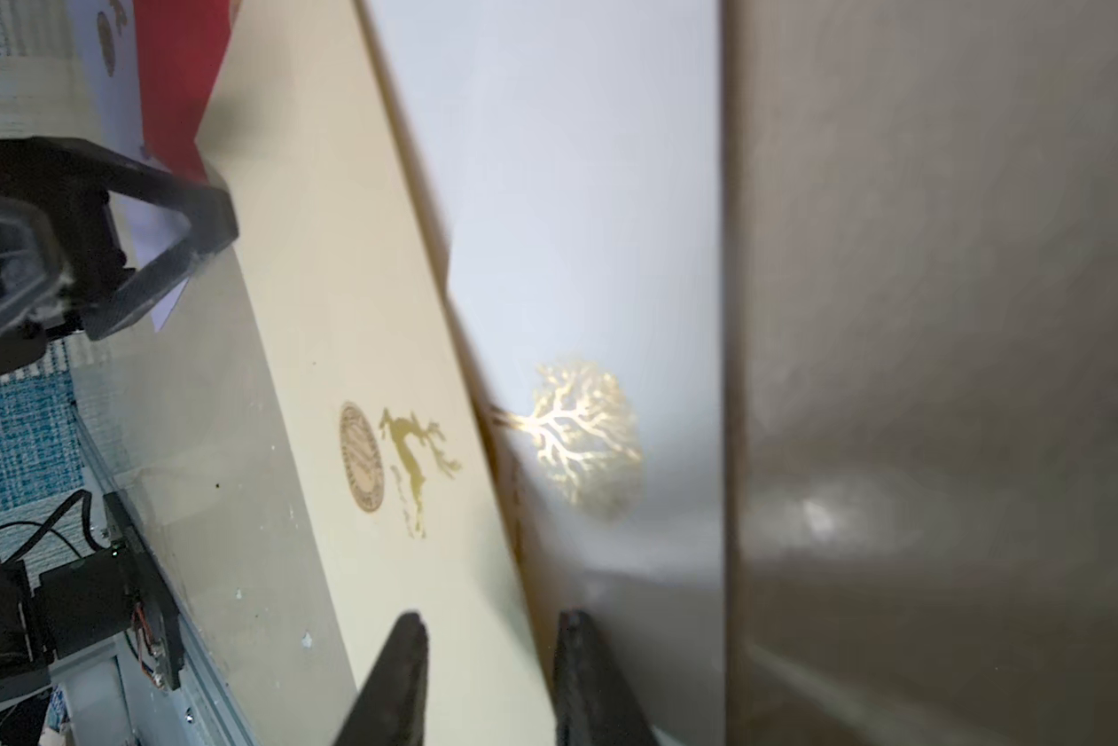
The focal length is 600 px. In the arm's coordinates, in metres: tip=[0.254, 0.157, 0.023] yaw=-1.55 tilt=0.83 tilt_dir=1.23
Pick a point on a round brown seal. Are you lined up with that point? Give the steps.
Round brown seal: at (365, 474)
Where the gripper would land if lowered straight down: (556, 612)
Error right in the picture ≈ -0.064 m
Error up in the picture ≈ 0.002 m
Picture right, in the arm's axes = (cos(yaw), sin(yaw)) = (cos(-1.55), sin(-1.55)) = (0.021, -1.000)
Picture up, in the arm's axes = (-sin(yaw), cos(yaw)) = (1.000, 0.021)
Move = error right * picture right + error up * picture up = -0.064 * (0.021, -1.000) + 0.002 * (1.000, 0.021) = (0.001, 0.064) m
Goal = tip + move = (0.254, 0.157) + (0.001, 0.064) = (0.255, 0.221) m
Length of the move = sqrt(0.001^2 + 0.064^2) = 0.064 m
Lined up (within 0.02 m)? 0.064 >= 0.02, so no
